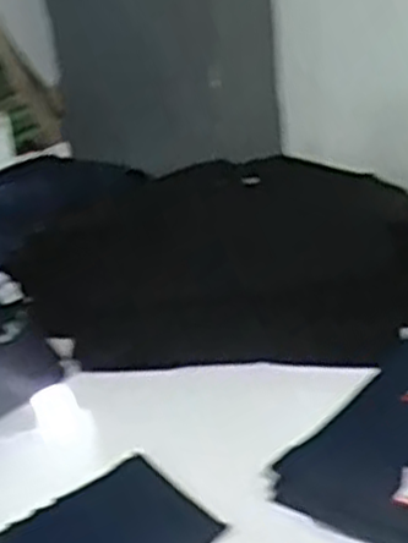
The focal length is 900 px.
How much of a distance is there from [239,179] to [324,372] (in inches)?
12.45

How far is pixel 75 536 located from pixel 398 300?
1.948 feet

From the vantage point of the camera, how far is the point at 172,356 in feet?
4.230

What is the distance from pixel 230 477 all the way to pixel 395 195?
452mm

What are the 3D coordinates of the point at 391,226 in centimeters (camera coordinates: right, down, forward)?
(26.0, -6.2, 125.1)

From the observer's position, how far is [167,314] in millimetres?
1276

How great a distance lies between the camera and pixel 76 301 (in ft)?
4.174

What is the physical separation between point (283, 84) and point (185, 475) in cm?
68.5

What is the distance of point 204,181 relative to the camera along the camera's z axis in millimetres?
1308

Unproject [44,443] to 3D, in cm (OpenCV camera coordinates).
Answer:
(-19.2, 20.7, 108.8)

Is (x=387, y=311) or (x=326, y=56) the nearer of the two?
(x=387, y=311)

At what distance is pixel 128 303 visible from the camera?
127.4 centimetres

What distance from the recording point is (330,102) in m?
1.576

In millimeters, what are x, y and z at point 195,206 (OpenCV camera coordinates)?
(-11, -91, 1297)

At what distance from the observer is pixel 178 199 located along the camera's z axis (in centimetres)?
129.5

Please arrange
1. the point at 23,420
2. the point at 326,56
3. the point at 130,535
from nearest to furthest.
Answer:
the point at 130,535 < the point at 23,420 < the point at 326,56

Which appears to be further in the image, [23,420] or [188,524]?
[23,420]

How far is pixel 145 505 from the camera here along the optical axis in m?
0.920

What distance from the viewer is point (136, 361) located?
1299 millimetres

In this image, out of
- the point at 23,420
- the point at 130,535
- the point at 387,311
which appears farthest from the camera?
the point at 387,311

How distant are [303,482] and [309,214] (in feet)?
1.533

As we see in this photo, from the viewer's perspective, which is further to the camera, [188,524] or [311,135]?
[311,135]

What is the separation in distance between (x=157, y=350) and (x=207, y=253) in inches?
6.16
